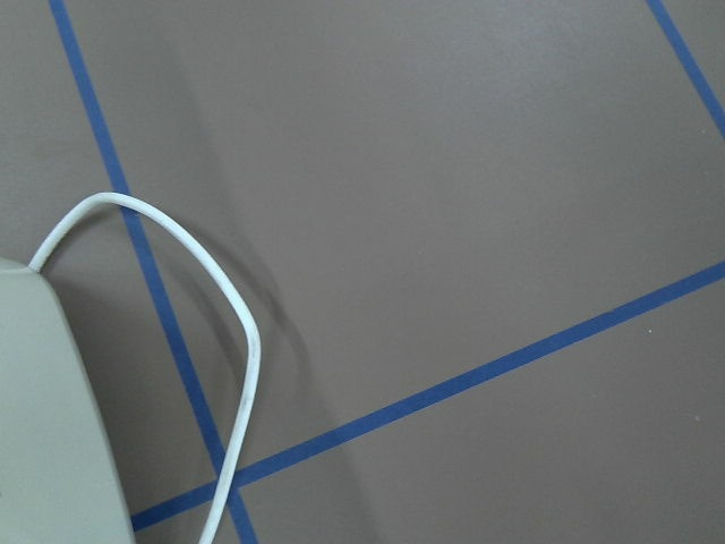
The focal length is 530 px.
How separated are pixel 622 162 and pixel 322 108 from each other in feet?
0.695

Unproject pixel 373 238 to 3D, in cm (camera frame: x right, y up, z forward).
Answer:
(0.7, 2.4, 35.5)

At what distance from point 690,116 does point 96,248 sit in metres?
0.420

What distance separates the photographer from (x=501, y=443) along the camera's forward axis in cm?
33.4

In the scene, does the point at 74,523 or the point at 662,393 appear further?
the point at 662,393

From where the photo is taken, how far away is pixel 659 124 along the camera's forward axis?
1.207 ft

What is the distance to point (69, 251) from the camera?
1.158 feet

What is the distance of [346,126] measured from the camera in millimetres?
368

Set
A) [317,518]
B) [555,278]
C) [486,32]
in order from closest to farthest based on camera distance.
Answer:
[317,518] < [555,278] < [486,32]

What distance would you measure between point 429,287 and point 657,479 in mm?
187

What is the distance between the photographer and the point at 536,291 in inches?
13.75

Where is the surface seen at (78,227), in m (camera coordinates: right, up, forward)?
(-0.192, 0.032, 0.355)

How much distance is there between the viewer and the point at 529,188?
36.0cm

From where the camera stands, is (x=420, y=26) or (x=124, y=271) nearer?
(x=124, y=271)

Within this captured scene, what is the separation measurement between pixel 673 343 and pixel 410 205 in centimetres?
19.5

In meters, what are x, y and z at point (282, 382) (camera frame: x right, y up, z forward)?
(-0.052, -0.070, 0.340)

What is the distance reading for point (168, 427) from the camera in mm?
336

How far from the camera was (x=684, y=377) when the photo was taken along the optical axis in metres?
0.340

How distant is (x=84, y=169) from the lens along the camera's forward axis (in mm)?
363

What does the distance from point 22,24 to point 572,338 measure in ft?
1.468

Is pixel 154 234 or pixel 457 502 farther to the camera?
pixel 154 234

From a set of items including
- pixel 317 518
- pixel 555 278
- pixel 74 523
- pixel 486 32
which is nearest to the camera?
pixel 74 523

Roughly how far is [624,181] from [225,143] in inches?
10.89
